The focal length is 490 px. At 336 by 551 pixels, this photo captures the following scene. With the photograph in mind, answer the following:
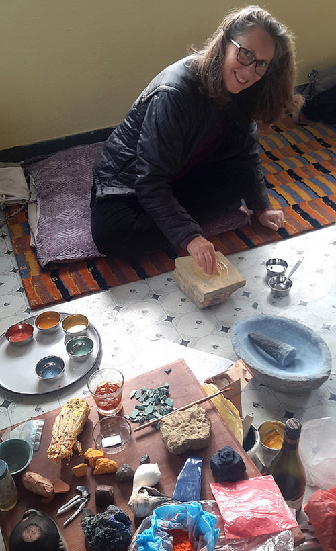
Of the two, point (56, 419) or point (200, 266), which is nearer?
point (56, 419)

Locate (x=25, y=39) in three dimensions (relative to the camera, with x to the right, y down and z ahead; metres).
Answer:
(-0.71, -1.16, 2.44)

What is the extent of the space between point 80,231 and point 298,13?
1.98 metres

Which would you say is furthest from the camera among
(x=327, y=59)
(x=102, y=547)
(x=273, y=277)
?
(x=327, y=59)

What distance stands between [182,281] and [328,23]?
2.20 metres

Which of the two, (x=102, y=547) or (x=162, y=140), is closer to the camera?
(x=102, y=547)

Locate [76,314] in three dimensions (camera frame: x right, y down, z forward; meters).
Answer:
(-0.34, 0.15, 1.83)

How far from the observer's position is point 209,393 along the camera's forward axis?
1342 mm

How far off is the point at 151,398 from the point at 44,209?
55.0 inches

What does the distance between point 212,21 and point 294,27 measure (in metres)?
0.60

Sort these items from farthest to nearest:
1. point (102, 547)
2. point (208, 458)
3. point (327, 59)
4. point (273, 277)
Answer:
point (327, 59)
point (273, 277)
point (208, 458)
point (102, 547)

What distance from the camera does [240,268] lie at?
83.4 inches

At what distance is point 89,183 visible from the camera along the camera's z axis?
2.55 metres

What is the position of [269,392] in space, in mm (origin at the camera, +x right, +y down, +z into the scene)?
(336, 387, 1628)

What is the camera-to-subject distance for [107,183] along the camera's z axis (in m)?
2.08

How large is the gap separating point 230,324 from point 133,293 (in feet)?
1.38

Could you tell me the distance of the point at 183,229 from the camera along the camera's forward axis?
1.83 meters

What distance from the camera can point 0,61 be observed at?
8.07ft

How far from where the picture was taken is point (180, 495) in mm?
1056

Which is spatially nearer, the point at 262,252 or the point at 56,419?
the point at 56,419

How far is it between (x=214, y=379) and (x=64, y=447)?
491 mm

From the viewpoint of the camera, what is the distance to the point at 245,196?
86.7 inches

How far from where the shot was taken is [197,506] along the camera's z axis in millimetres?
977
